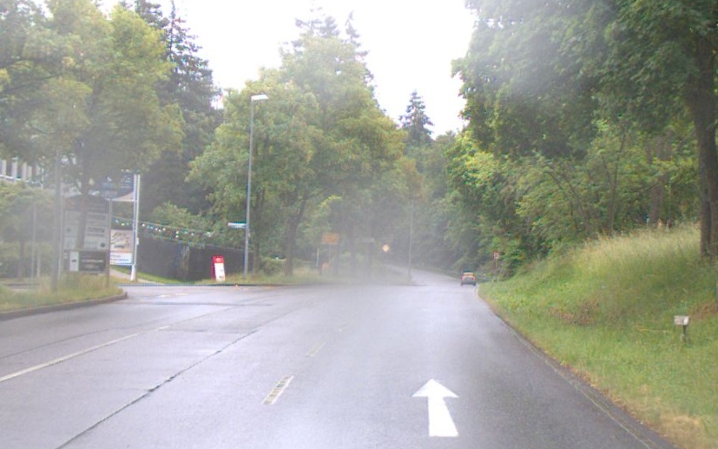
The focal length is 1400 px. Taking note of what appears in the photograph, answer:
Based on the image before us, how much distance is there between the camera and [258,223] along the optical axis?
70935 mm

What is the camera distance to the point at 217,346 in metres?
20.8

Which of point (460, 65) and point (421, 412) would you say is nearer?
point (421, 412)

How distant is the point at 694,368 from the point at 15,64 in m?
18.7

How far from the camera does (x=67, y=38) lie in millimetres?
32663

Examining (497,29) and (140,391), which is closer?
(140,391)

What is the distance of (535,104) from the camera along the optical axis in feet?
114

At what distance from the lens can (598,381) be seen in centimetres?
1632

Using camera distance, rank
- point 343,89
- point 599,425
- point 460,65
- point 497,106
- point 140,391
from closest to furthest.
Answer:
point 599,425, point 140,391, point 497,106, point 460,65, point 343,89

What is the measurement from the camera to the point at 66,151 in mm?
34724

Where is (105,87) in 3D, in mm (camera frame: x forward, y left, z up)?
(39067, 6997, 3607)

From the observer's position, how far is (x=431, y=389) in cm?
1515

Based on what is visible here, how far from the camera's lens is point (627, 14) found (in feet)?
76.0

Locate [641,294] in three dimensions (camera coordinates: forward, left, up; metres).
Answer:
(33.67, -6.83, -1.62)

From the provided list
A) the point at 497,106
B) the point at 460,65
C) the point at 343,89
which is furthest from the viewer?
the point at 343,89

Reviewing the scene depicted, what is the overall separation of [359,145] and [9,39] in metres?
49.3

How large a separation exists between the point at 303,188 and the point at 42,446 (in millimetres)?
66467

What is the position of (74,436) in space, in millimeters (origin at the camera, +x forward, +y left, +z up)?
(10906, 2198, -1563)

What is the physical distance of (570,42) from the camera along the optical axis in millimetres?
26186

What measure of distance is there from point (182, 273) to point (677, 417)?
60994 millimetres

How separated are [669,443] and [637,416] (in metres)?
1.66

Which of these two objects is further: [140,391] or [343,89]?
[343,89]

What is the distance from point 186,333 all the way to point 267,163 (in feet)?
154
